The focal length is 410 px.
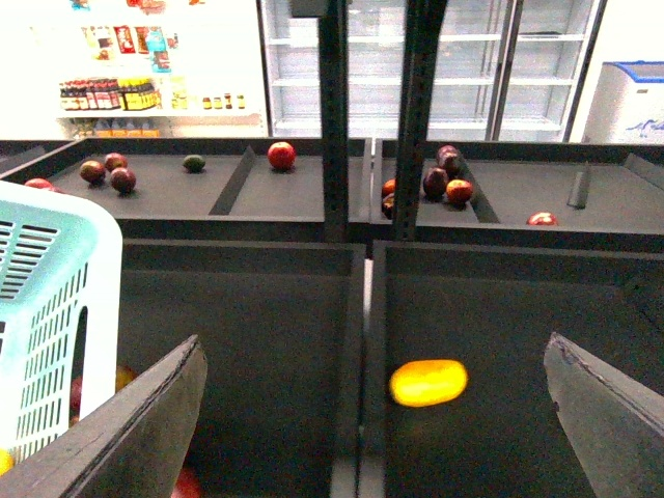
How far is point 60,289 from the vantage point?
36.8 cm

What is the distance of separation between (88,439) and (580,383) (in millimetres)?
94

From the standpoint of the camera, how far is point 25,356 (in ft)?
1.34

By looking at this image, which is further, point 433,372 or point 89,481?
point 433,372

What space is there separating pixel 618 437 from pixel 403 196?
0.78 m

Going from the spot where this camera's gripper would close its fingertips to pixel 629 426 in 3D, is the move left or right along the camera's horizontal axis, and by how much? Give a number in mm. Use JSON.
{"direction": "right", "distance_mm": 46}

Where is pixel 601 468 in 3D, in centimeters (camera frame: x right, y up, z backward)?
(5.4, -4.3, -8.2)

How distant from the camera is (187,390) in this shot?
88mm

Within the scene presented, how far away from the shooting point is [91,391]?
254mm

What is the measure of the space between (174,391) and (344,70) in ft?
2.40

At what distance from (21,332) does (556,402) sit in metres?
0.48

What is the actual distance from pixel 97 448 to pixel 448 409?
0.59 meters

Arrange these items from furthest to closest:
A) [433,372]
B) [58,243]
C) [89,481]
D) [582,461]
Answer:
[433,372], [58,243], [582,461], [89,481]

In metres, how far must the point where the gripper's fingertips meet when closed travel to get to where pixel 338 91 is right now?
0.70

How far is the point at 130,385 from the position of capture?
8.0cm

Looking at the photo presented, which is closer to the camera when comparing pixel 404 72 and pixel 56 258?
pixel 56 258

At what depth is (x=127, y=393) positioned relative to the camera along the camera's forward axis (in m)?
0.08

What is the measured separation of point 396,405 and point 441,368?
3.30 inches

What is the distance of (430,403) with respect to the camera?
0.58m

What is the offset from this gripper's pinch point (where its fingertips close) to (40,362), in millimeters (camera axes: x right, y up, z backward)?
(-279, -79, -280)

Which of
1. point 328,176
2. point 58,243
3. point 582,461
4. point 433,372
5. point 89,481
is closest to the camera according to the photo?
point 89,481

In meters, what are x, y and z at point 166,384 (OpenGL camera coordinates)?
(-0.032, -0.025, -0.080)

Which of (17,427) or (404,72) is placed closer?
(17,427)

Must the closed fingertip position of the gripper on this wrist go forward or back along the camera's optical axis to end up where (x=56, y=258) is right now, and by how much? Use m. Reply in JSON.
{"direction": "forward", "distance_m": 0.262}

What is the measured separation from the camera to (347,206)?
2.762 feet

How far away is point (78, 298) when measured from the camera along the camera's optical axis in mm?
320

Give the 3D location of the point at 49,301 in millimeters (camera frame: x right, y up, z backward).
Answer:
(-266, -45, -385)
